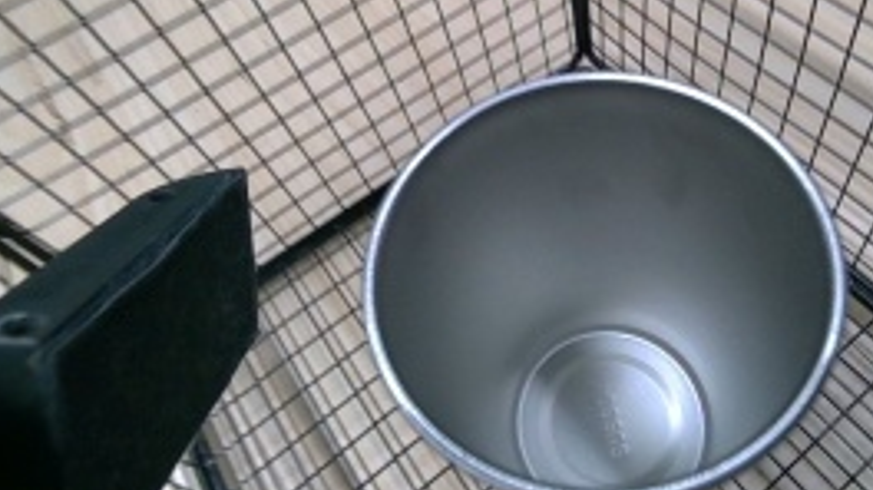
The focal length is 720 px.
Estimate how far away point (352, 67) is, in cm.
32.6
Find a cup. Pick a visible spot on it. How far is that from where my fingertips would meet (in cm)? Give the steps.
Where the fingertips would meet: pixel (571, 197), depth ≈ 11.2 cm
Cup: pixel (610, 289), depth ≈ 19.2 cm
Ahead = object depth - fingertip depth = 19.2 - 11.2 = 8.0 cm
Right of the fingertips ≈ 1.7 cm
Down from the fingertips ≈ 3.0 cm
Distance = √(ahead² + right² + down²) = √(8.0² + 1.7² + 3.0²) = 8.7 cm
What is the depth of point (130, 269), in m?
0.064
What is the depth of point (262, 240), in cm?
28.2
